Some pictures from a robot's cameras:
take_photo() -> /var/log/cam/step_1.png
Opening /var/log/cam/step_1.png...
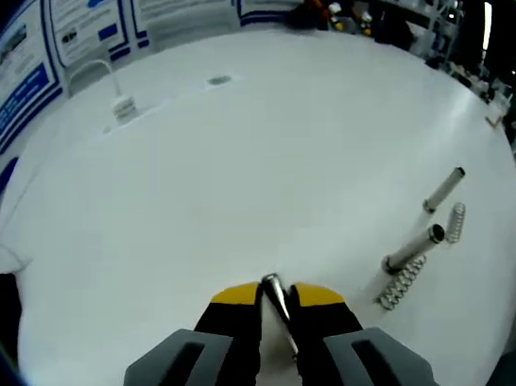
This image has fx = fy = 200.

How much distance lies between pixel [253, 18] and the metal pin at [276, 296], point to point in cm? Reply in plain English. Looks like 237.4 centimeters.
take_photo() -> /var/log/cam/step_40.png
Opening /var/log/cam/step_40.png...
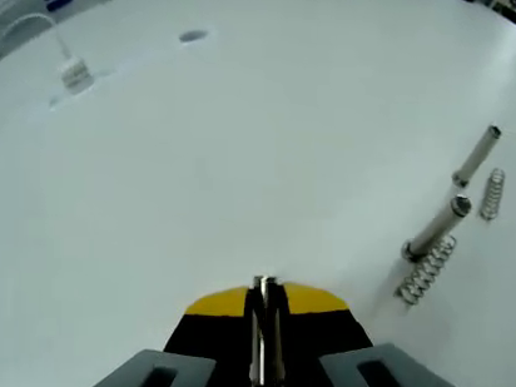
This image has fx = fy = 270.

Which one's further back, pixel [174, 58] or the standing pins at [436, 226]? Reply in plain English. Pixel [174, 58], it's more distant.
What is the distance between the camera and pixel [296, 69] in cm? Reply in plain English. 25.6 centimeters or so.
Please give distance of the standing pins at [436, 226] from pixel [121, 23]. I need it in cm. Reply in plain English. 57.9 centimeters or so.
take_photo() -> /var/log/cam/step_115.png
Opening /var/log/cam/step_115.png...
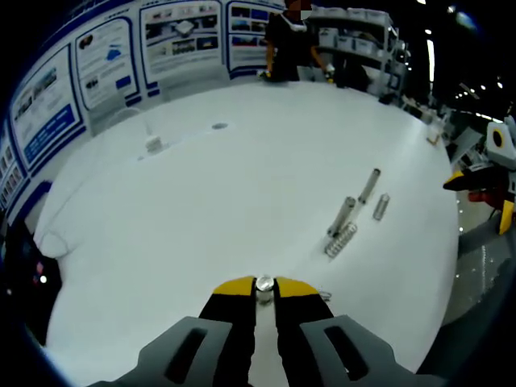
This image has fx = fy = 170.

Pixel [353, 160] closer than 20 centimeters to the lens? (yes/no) no
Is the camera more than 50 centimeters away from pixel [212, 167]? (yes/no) no
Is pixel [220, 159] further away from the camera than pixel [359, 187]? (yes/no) yes
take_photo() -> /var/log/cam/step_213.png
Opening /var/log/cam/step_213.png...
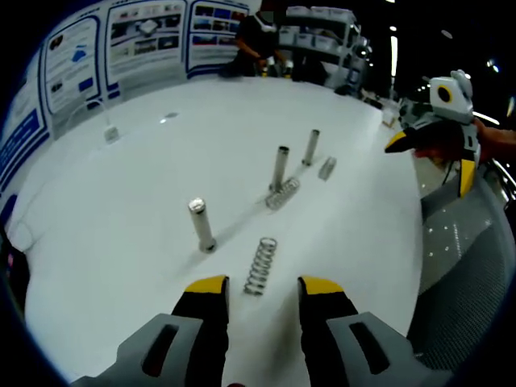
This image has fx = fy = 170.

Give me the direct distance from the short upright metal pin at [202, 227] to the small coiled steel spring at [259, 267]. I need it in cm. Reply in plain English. 6.1 centimeters or so.
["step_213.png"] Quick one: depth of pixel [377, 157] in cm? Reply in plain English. About 33.3 centimeters from the camera.
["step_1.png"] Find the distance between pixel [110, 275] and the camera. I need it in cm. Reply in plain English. Close to 12.3 centimeters.
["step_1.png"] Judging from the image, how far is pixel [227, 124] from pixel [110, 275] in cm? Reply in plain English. It comes to 20.2 centimeters.
